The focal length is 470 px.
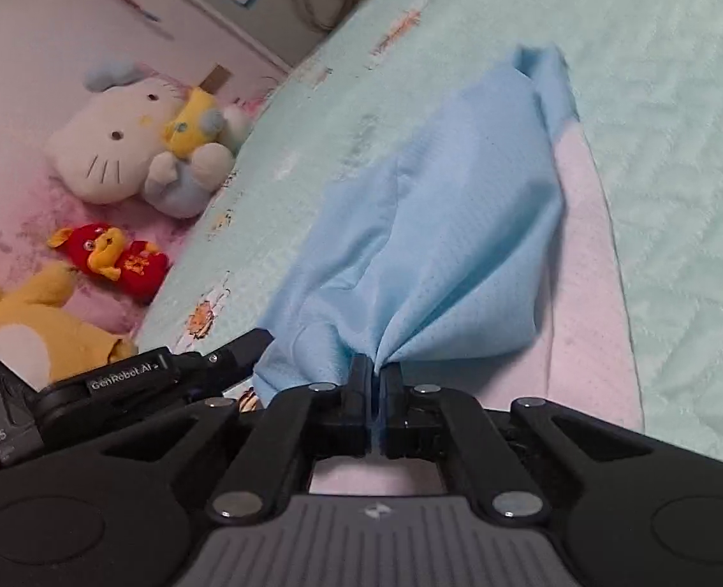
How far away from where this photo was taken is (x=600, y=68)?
0.667ft

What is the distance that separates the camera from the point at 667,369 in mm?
115

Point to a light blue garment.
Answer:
(443, 220)

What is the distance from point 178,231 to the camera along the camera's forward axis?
4.262 feet

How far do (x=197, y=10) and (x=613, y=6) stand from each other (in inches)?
92.60

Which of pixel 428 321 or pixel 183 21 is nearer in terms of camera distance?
pixel 428 321

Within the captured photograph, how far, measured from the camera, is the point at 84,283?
3.606 feet

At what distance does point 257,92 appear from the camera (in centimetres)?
206.3

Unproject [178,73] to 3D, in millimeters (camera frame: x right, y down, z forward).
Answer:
(-803, -929, 1798)

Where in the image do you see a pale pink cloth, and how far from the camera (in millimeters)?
[590, 283], 148 millimeters

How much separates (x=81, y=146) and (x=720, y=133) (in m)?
1.341

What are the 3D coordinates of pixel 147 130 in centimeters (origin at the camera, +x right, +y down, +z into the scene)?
(-58.3, -42.7, 114.7)

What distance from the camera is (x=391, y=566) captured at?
0.163 feet

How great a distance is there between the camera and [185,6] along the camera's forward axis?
1928mm

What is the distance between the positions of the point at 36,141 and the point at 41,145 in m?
0.026

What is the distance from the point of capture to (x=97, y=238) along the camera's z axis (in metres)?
1.089

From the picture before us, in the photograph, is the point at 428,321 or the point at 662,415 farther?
the point at 428,321

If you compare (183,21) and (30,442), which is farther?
(183,21)

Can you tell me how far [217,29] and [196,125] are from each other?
1254 millimetres
